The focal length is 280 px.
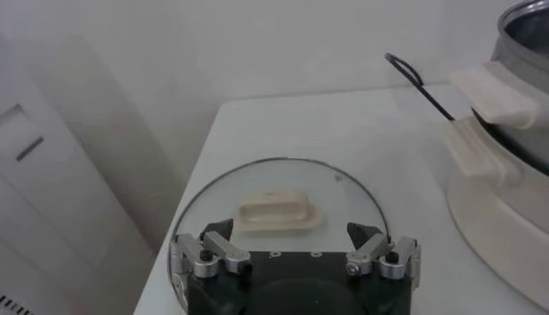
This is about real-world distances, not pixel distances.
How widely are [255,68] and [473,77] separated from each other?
0.43m

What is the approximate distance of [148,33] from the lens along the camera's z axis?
0.55m

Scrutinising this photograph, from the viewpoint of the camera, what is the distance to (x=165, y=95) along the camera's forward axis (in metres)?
0.63

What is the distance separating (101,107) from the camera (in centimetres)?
65.8

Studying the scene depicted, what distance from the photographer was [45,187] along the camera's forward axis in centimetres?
48.2

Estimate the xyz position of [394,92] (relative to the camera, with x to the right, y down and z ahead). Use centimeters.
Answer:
(24.8, -14.0, 59.1)

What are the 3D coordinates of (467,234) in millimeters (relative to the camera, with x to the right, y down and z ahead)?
(212, 84, 310)

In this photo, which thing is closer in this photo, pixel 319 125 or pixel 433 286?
pixel 433 286

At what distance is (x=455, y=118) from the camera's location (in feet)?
1.65

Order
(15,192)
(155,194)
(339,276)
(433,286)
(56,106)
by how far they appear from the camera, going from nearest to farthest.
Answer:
(339,276)
(433,286)
(15,192)
(56,106)
(155,194)

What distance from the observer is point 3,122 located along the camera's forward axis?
42.4cm

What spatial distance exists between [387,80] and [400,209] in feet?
1.11

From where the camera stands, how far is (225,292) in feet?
0.45

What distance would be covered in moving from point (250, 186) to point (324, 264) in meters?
0.28

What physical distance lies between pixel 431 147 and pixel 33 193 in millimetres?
653

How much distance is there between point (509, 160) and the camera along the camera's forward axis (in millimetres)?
228

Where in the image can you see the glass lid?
(284,188)

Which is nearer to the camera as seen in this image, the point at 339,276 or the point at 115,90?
the point at 339,276
